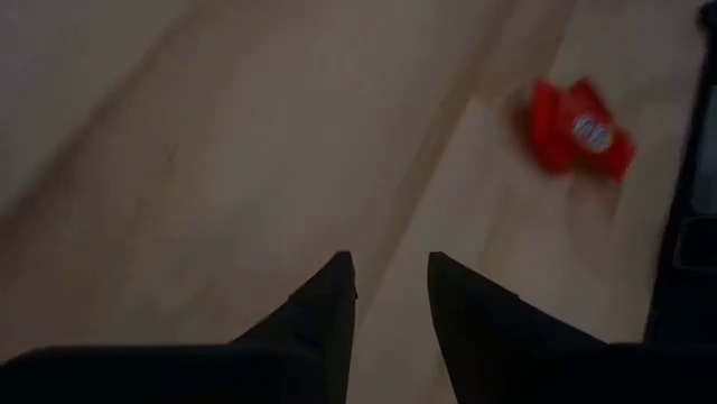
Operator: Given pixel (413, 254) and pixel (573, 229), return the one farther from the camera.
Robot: pixel (573, 229)
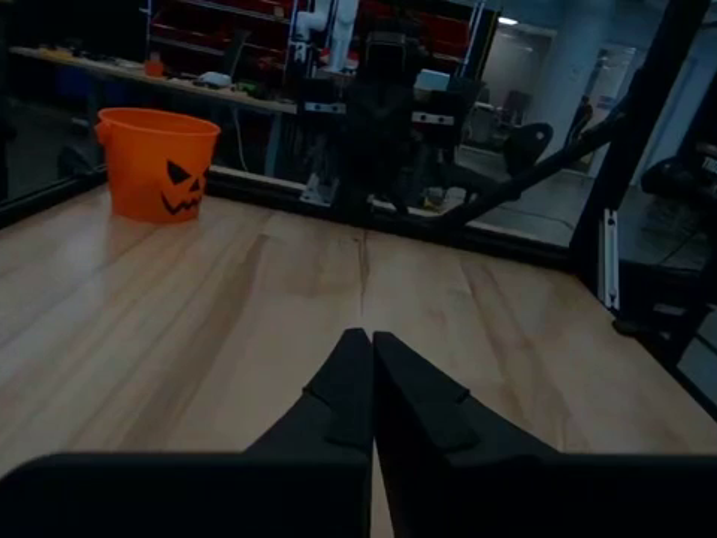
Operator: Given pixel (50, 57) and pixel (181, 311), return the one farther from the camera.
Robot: pixel (50, 57)
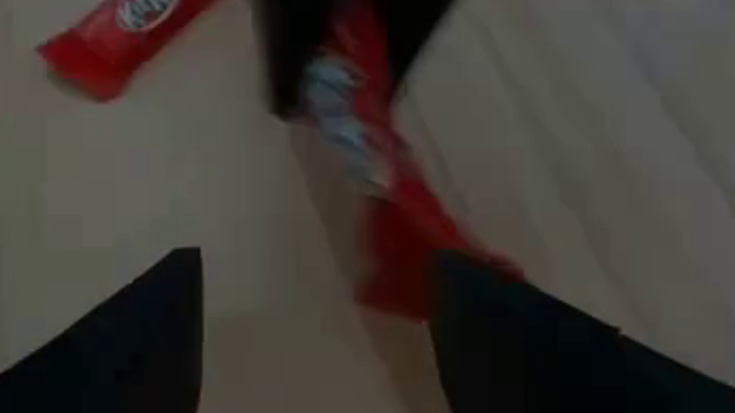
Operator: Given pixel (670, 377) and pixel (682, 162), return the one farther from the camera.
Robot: pixel (682, 162)
